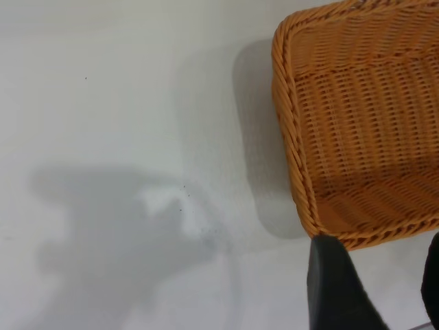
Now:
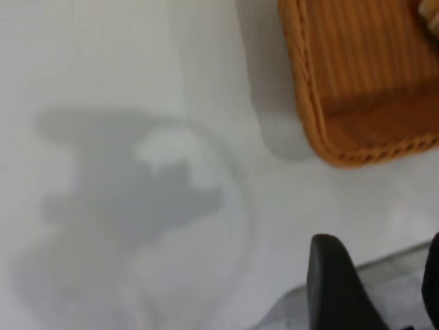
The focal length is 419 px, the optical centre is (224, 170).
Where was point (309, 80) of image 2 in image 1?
[302, 165]
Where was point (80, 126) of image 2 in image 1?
[81, 202]
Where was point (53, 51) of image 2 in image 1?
[60, 131]
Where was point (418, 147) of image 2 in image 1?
[407, 230]
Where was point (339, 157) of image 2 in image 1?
hidden
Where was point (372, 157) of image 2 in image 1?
[364, 240]
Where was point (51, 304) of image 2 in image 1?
out of view
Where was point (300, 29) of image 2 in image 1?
[293, 119]
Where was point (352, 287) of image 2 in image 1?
on the gripper
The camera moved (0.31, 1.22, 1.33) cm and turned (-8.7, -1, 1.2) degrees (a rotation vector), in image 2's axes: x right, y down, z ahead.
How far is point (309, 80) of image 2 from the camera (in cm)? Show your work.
Same point in image 1: (302, 165)
Lens distortion: small
Without the rotation = (302, 165) rotated by (8.7, 1, -1.2) degrees = (310, 99)
Disparity in y = 99 - 80 = 19 px
Pixels from centre = 99 - 170 = -71 px
Depth = (focal length · move down - pixels from centre · move ahead) / disparity = (419 · 1.22 - (-71) · 1.33) / 19 = (511.18 - (-94.43)) / 19 = 605.61 / 19 = 31.9 cm
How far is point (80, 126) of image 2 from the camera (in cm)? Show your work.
Same point in image 1: (81, 202)
Lens distortion: small
Without the rotation = (81, 202) rotated by (8.7, 1, -1.2) degrees = (89, 141)
Disparity in y = 141 - 126 = 15 px
Pixels from centre = 141 - 170 = -29 px
Depth = (focal length · move down - pixels from centre · move ahead) / disparity = (419 · 1.22 - (-29) · 1.33) / 15 = (511.18 - (-38.57)) / 15 = 549.75 / 15 = 36.6 cm
